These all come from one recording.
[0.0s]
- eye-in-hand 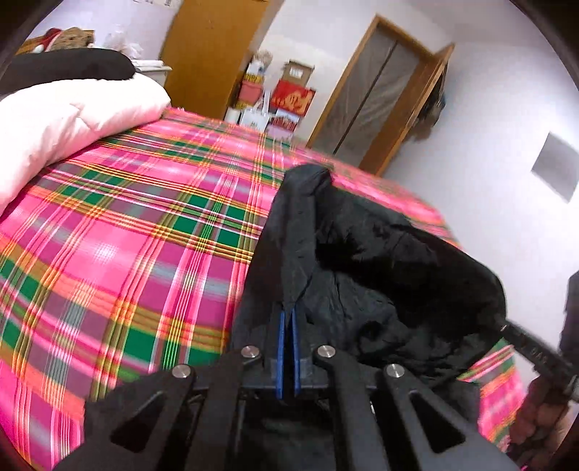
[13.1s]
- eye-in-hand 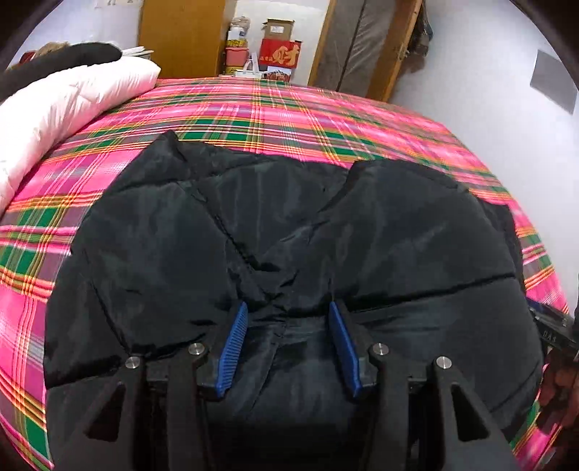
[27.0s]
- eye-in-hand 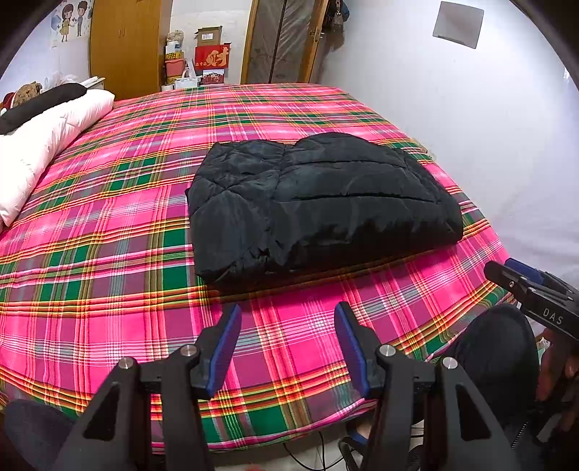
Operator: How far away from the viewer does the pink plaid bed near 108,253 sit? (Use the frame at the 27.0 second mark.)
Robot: Around 28cm.
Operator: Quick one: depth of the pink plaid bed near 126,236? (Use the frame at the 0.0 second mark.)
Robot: Estimated at 27cm.
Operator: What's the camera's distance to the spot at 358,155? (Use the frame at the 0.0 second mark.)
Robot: 273cm.
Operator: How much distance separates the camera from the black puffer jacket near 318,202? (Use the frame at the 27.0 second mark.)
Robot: 25cm, roughly.
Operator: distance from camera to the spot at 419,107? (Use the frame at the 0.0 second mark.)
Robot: It's roughly 139cm from the lens.
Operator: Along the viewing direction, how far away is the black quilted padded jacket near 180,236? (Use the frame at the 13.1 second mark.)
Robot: 11cm or so.
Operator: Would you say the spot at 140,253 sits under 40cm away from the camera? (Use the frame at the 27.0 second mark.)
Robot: Yes
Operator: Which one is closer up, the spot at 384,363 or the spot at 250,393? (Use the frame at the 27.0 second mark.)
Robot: That would be the spot at 384,363.
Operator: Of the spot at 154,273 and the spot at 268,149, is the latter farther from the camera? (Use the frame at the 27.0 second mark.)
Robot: Yes
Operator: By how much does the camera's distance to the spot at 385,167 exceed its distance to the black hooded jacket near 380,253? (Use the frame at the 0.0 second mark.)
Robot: 167cm farther.
